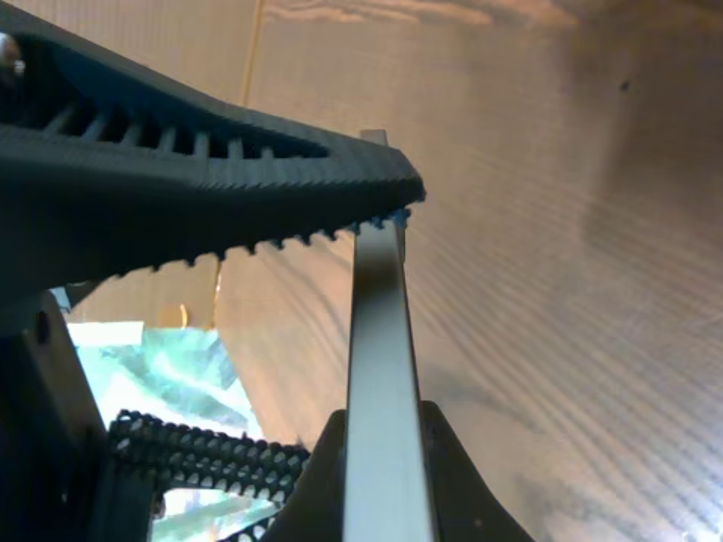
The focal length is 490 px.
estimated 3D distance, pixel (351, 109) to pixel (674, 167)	27.3 centimetres
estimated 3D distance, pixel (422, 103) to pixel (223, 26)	41.0 centimetres
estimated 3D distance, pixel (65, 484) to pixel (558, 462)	19.9 centimetres
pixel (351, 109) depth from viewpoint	40.6 centimetres
